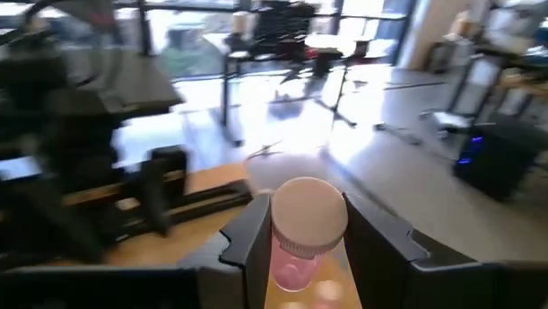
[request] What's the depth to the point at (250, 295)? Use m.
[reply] around 0.065 metres
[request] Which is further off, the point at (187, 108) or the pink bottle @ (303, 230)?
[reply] the point at (187, 108)
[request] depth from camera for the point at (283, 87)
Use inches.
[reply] around 154.7 inches
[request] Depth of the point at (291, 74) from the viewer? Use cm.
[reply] around 385.4 centimetres
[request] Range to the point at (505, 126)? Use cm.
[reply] around 232.2 centimetres
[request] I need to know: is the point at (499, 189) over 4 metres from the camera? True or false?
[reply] false
